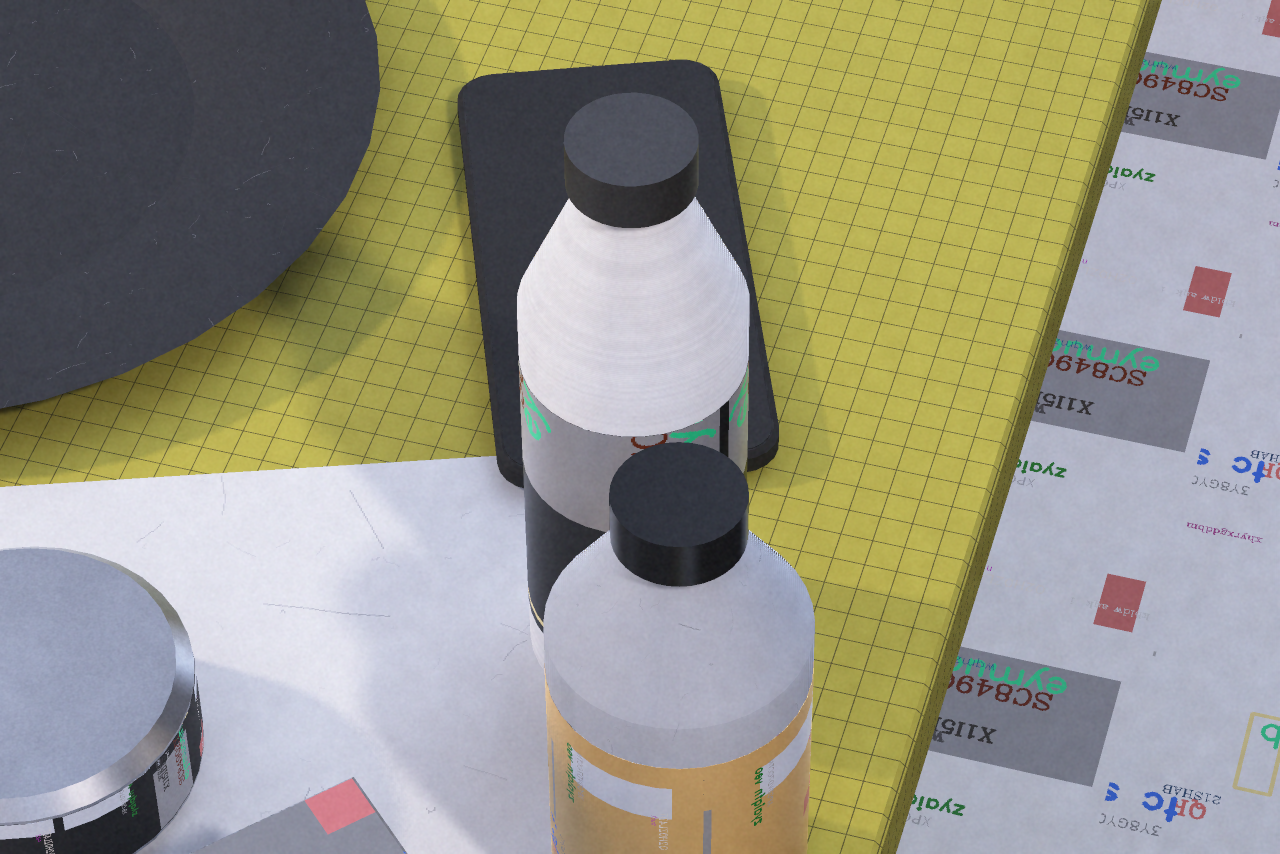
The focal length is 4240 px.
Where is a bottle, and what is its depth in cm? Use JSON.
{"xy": [679, 673], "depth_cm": 91.7}
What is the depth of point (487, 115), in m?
1.181
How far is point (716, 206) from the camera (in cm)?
115.6
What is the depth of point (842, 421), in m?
1.114
